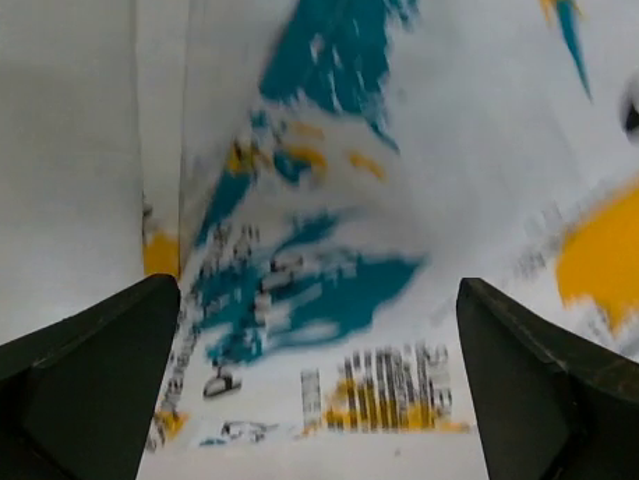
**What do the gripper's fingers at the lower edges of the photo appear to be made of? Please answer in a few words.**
Dark plastic or rubber

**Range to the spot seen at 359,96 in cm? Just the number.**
16.7

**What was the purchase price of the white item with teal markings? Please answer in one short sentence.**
The price of the item cannot be determined from the photo.

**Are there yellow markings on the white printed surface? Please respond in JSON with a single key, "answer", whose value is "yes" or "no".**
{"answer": "yes"}

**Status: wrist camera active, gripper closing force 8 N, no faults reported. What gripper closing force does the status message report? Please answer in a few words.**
8 N

